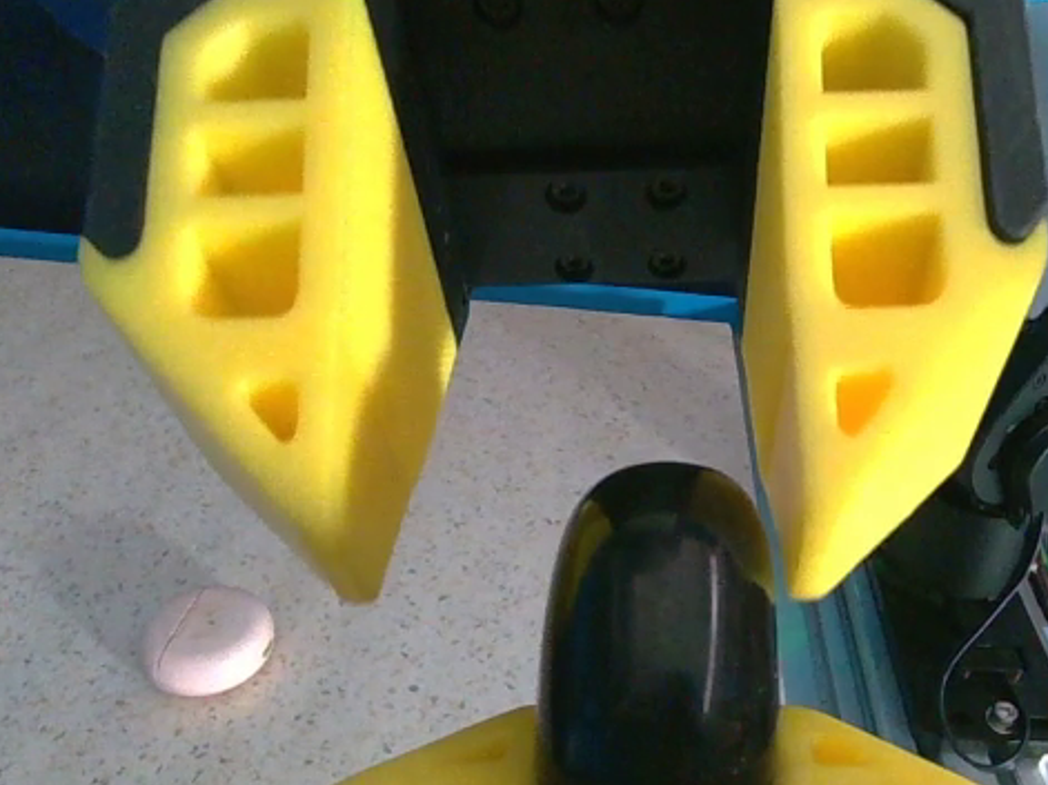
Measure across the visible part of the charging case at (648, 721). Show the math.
True size ≈ 1.8 cm
Endpoints: (539, 721), (777, 721)
Apparent size = 777 - 539 = 238 px
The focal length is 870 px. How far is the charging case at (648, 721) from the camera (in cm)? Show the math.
Distance from the camera = focal length × true size / apparent size = 870 × 1.8 / 238 = 6.6 cm
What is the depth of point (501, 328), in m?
0.590
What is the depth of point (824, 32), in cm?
8.7
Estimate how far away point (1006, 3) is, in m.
0.088
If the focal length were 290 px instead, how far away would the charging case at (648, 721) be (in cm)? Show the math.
Distance from the camera = focal length × true size / apparent size = 290 × 1.8 / 238 = 2.2 cm
